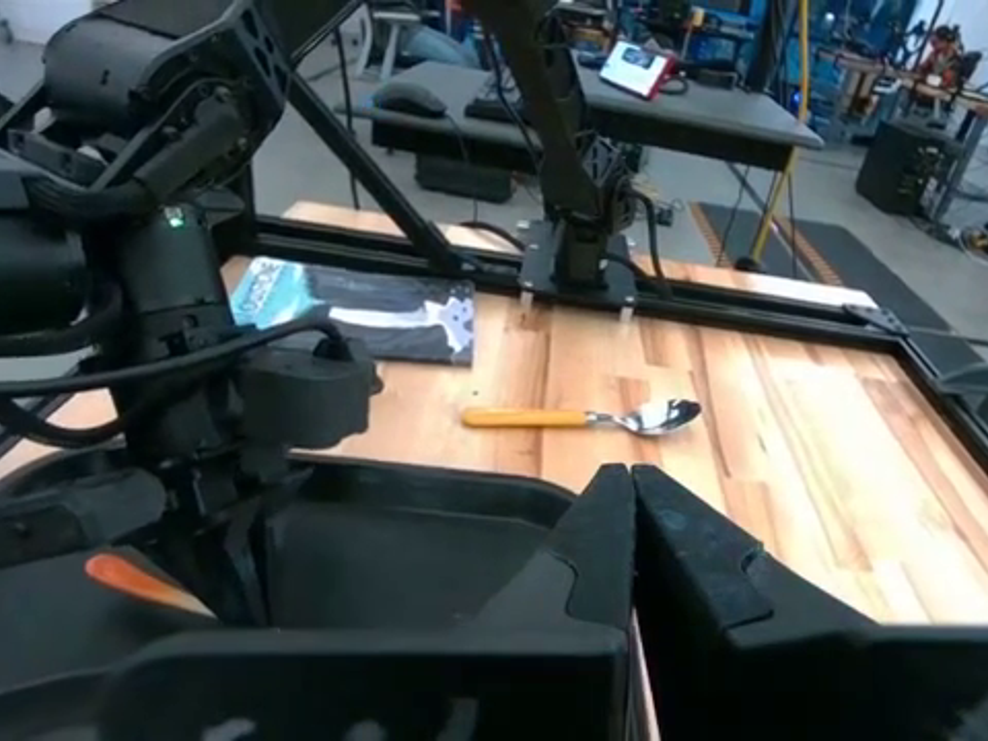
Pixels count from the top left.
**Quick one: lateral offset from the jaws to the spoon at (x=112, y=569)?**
The off-center distance of the spoon at (x=112, y=569) from the gripper centerline is 24.4 centimetres to the left.

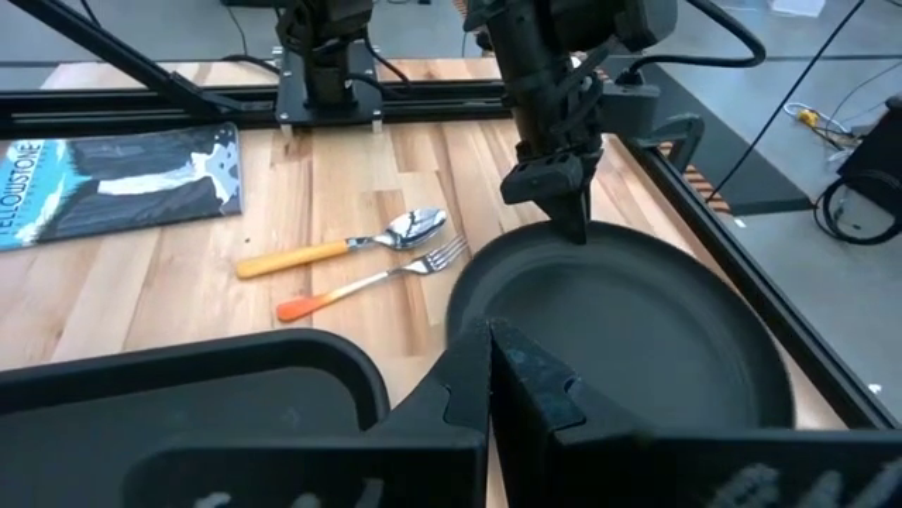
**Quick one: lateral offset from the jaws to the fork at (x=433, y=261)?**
The off-center distance of the fork at (x=433, y=261) from the gripper centerline is 2.4 centimetres to the left.

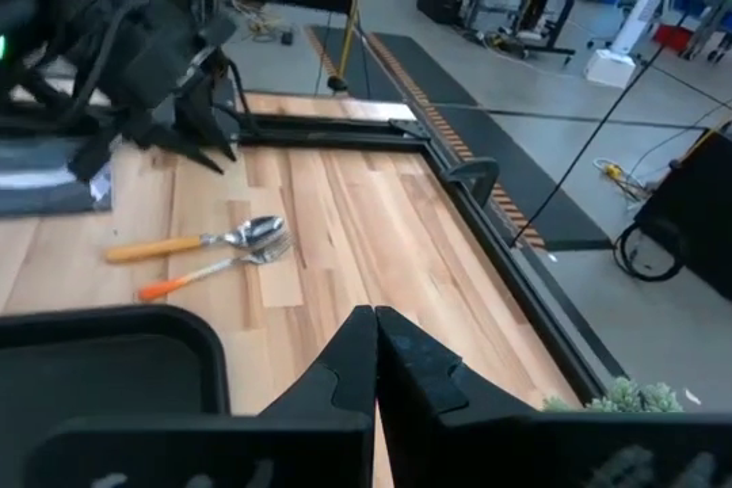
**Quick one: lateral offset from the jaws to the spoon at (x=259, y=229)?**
The off-center distance of the spoon at (x=259, y=229) from the gripper centerline is 9.8 centimetres to the left.

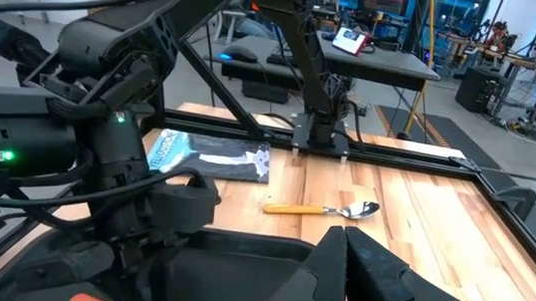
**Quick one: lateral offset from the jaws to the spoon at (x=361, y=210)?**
The off-center distance of the spoon at (x=361, y=210) from the gripper centerline is 6.5 centimetres to the right.

